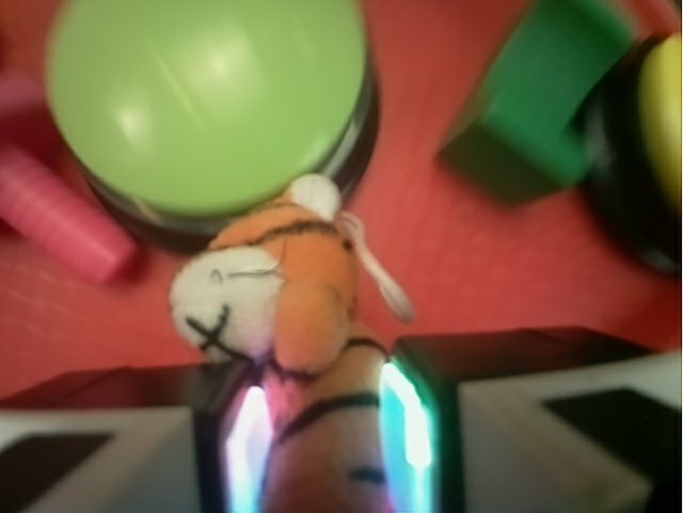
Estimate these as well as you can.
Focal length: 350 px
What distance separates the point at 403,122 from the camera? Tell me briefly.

11cm, roughly.

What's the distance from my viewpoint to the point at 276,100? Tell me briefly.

It's 8cm away.

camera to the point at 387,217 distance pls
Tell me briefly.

Its depth is about 11cm.

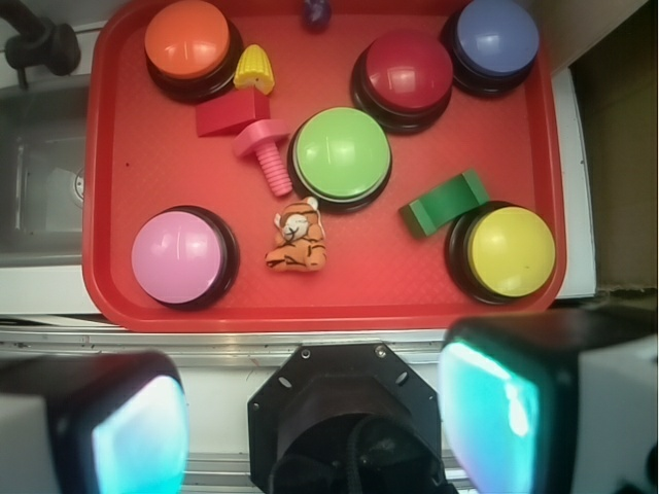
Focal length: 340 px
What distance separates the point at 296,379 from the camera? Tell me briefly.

27cm, roughly.

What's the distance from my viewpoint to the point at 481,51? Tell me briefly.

It's 27cm away.

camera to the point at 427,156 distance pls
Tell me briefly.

Its depth is about 30cm.

